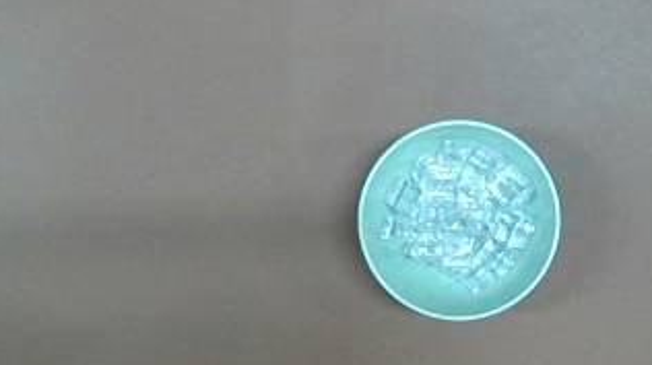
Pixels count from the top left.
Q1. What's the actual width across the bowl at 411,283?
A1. 0.136 metres

